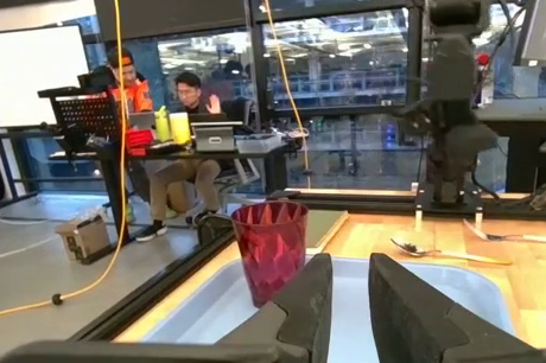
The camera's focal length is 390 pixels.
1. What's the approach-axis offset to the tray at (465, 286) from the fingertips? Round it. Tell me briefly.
31 centimeters.
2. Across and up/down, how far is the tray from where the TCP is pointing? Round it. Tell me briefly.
Move 17 centimeters to the right and 20 centimeters down.
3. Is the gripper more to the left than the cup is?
Nope
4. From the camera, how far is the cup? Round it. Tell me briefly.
About 43 centimeters.
